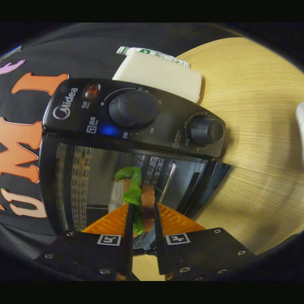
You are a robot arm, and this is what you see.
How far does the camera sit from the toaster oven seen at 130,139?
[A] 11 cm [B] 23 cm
[A]
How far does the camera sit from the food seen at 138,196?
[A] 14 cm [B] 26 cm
[A]
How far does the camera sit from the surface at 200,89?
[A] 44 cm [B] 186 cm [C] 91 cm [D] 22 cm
[D]
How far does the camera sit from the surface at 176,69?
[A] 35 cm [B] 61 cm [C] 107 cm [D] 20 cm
[D]
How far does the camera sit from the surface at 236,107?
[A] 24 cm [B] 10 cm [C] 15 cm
[C]
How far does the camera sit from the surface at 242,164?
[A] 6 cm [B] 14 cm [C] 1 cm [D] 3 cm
[B]
